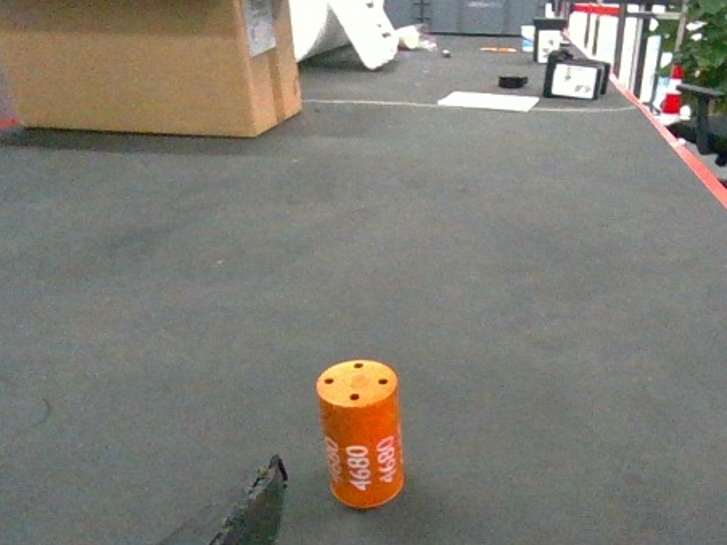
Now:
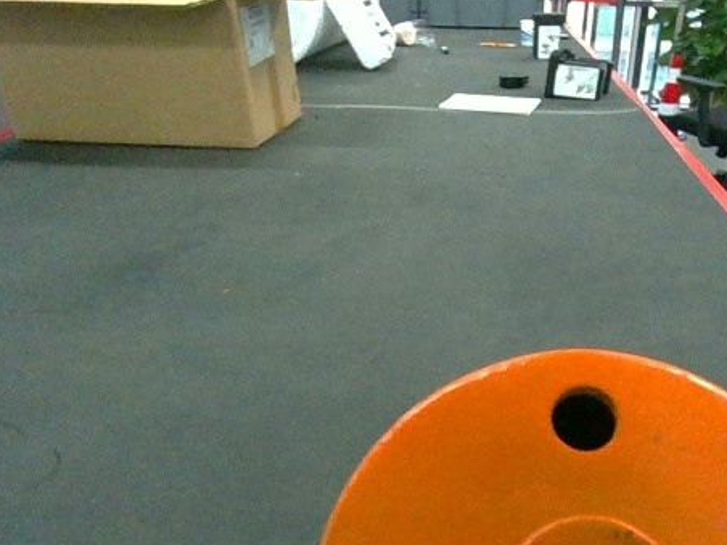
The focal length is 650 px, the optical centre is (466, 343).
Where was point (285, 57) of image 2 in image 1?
[286, 50]
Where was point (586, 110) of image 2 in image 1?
[583, 108]
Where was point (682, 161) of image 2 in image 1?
[676, 154]
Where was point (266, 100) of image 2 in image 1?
[266, 91]
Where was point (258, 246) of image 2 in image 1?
[253, 223]
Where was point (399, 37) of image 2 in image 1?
[402, 41]
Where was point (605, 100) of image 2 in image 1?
[602, 99]
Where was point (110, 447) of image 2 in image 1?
[99, 397]
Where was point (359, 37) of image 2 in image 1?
[361, 38]
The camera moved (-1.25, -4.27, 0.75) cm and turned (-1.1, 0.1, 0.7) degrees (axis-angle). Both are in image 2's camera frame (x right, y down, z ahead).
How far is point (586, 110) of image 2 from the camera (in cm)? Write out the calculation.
Match in image 1: (583, 108)
Lens distortion: small
Without the rotation = (583, 108) rotated by (1.1, -0.1, -0.7) degrees = (580, 92)
Disparity in y = 92 − 110 = -18 px
Pixels from centre = 92 − 343 = -251 px
Depth = (focal length × move down − pixels from centre × move ahead) ÷ disparity = (650 × (-4.27) − (-251) × 0.75) ÷ (-18) = (-2775.5 − (-188.25)) ÷ (-18) = -2587.25 ÷ (-18) = 143.7 cm
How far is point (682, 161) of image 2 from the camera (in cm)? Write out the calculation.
Match in image 1: (676, 154)
Lens distortion: small
Without the rotation = (676, 154) rotated by (1.1, -0.1, -0.7) degrees = (674, 138)
Disparity in y = 138 − 161 = -23 px
Pixels from centre = 138 − 343 = -205 px
Depth = (focal length × move down − pixels from centre × move ahead) ÷ disparity = (650 × (-4.27) − (-205) × 0.75) ÷ (-23) = (-2775.5 − (-153.75)) ÷ (-23) = -2621.75 ÷ (-23) = 114.0 cm
